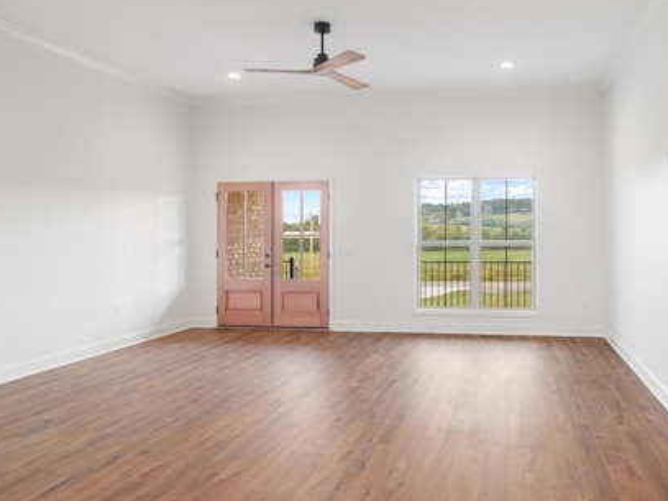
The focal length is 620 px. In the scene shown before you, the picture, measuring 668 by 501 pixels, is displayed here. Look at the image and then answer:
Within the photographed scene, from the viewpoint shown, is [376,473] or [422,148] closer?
[376,473]

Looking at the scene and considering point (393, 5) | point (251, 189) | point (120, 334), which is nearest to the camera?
point (393, 5)

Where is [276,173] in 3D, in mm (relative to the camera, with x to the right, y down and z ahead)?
(-767, -1050, 8366)

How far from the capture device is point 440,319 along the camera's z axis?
7.92 metres

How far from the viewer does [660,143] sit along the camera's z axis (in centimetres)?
448

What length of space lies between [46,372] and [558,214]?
5.89 metres

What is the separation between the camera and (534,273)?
7653 mm

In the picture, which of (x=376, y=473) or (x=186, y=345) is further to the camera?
(x=186, y=345)

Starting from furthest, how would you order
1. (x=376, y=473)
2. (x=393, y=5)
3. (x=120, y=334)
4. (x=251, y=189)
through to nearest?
(x=251, y=189)
(x=120, y=334)
(x=393, y=5)
(x=376, y=473)

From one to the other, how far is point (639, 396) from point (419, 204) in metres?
3.98

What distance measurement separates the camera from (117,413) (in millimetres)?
4524

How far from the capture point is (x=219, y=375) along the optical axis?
567 centimetres

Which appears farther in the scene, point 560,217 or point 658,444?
point 560,217

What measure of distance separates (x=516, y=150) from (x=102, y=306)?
204 inches

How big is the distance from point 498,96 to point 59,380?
5800 millimetres

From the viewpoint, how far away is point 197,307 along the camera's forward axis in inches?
341

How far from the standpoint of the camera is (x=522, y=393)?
4855mm

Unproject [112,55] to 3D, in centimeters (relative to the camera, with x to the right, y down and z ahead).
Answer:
(-223, -198, 629)

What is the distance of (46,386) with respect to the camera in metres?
5.32

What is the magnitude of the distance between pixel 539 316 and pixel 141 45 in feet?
18.0

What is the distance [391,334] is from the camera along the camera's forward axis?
7.90m

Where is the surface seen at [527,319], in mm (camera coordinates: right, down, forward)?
(2451, 867, 7674)

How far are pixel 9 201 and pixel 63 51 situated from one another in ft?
5.28
